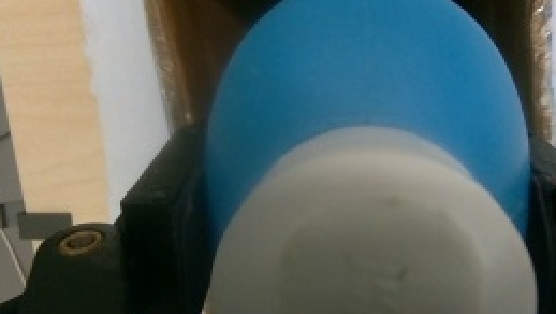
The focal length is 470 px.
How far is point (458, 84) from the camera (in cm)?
7.8
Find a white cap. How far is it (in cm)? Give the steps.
Pixel: (372, 282)
Edge pixels: (217, 252), (527, 252)
Size in pixels = 527 - 217 = 310 px
True size ≈ 4.0 cm
Distance = focal length * true size / size in pixels = 470 * 4.0 / 310 = 6.1 cm
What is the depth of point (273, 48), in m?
0.083
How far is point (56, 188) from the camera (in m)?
0.348
